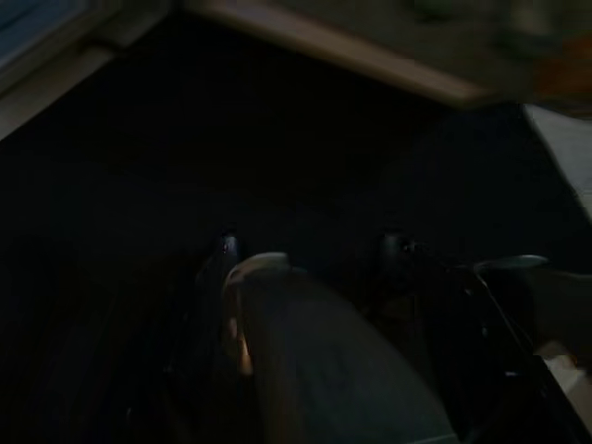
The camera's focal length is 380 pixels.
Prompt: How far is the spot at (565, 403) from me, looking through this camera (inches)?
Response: 2.5

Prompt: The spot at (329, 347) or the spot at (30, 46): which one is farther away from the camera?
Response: spot at (30, 46)

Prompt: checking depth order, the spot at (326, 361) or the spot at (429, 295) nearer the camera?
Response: spot at (429, 295)

